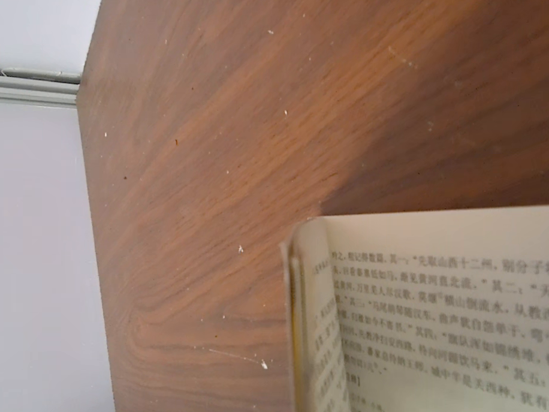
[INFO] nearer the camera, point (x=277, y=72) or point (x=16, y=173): Point (x=277, y=72).
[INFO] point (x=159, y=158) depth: 37.2 cm.
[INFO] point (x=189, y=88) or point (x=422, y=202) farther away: Point (x=189, y=88).
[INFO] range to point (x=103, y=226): 59.3 cm.
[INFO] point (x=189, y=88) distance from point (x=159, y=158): 8.5 cm.
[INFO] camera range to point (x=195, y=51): 30.0 cm.
